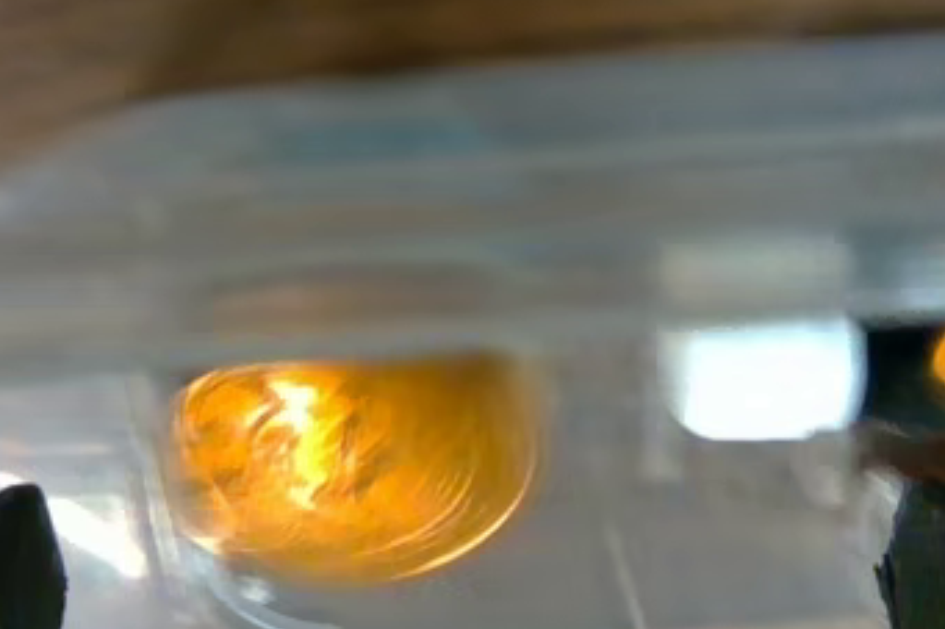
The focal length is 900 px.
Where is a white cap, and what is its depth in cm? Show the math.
Location: (766, 378)
Edge pixels: (666, 390), (862, 373)
Size in pixels = √((862 − 666)² + (390 − 373)²) = 197 px
Actual size ≈ 2.6 cm
Distance = focal length × actual size ÷ size in pixels = 900 × 2.6 ÷ 197 = 11.9 cm
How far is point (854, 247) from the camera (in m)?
0.148
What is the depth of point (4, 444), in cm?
16.1
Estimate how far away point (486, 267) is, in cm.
15.0
